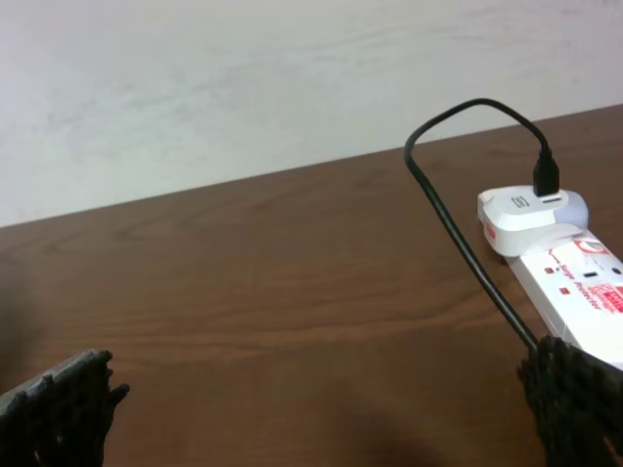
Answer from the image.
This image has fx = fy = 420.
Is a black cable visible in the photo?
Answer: Yes, it is.
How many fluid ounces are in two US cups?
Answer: Two US cups equal 16 US fluid ounces.
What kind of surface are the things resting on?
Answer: A brown wood-look surface
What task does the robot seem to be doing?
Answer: Handling a plugged-in charger or its cable
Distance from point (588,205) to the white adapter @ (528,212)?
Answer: 13.2 centimeters.
